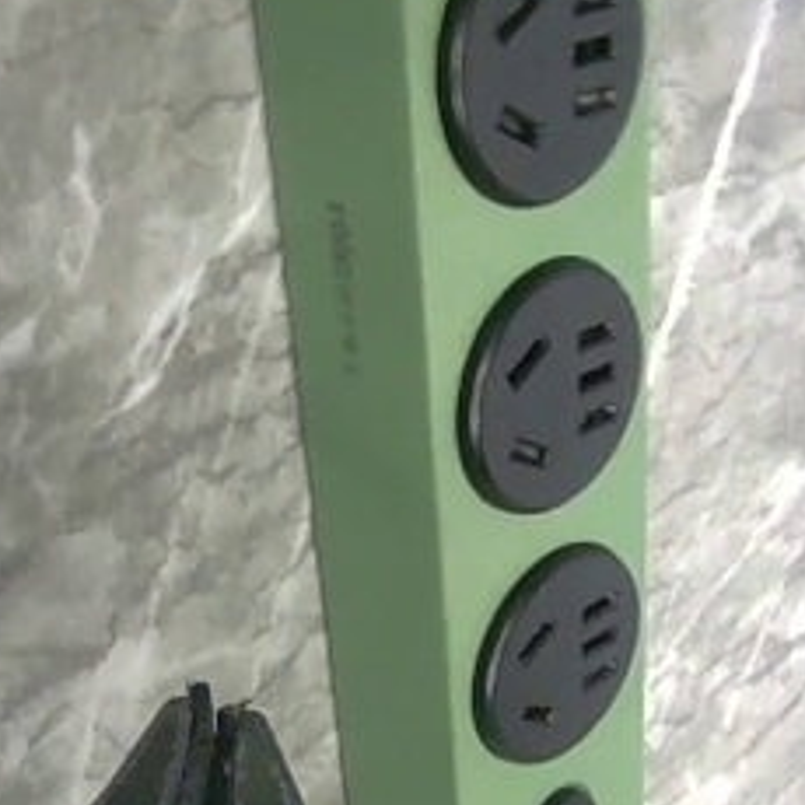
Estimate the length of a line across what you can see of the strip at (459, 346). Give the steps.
Physical size ≈ 5.2 cm
Opposite edges: (295, 365), (650, 325)
Size in pixels = √((650 - 295)² + (365 - 325)²) = 357 px
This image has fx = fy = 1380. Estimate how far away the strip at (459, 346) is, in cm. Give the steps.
Depth = focal length · physical size / size in pixels = 1380 · 5.2 / 357 = 20.1 cm
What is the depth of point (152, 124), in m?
0.175
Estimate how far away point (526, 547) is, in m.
0.203
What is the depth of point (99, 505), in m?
0.188
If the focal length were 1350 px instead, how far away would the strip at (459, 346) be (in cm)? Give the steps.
Depth = focal length · physical size / size in pixels = 1350 · 5.2 / 357 = 19.7 cm
